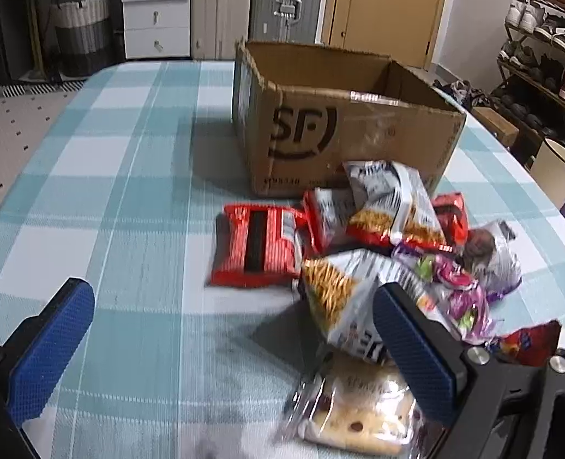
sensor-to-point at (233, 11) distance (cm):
159.8
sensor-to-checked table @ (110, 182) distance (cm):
34.5
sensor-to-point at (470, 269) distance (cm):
28.3
